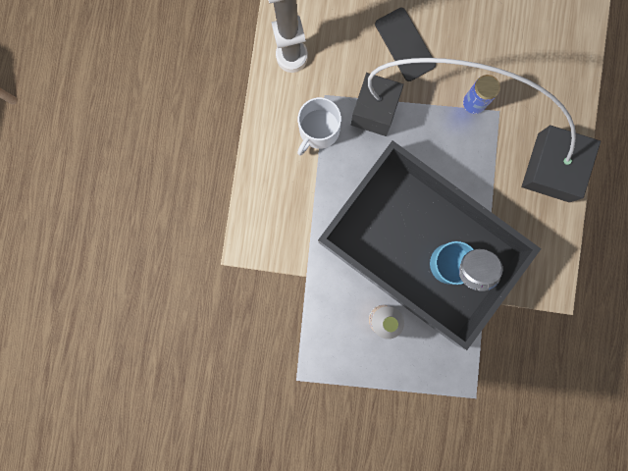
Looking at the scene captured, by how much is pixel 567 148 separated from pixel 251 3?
4.351 feet

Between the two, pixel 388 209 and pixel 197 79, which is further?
pixel 197 79

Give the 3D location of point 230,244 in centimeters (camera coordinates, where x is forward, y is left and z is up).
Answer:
(160.0, 18.8, -2.1)

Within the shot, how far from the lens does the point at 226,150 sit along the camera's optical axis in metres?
2.390

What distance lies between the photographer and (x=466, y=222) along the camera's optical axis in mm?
1591

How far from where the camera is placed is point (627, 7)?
2.400 meters

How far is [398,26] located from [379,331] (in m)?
0.694

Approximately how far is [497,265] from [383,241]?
0.262 meters

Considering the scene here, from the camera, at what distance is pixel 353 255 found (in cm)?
159.0

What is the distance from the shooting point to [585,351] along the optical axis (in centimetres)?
232.9

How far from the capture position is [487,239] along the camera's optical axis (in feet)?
5.208

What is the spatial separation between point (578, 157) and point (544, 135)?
8.6cm

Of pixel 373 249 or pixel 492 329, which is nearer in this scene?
pixel 373 249

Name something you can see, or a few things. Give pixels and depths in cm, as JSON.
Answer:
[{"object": "bottle", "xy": [386, 321], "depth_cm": 140.7}, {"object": "mug", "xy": [318, 124], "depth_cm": 160.9}]

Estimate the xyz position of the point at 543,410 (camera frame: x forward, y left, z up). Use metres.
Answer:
(2.319, -0.745, -0.570)

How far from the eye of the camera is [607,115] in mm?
2378

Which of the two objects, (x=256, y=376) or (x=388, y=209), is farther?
(x=256, y=376)

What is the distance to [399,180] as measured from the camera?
1599mm
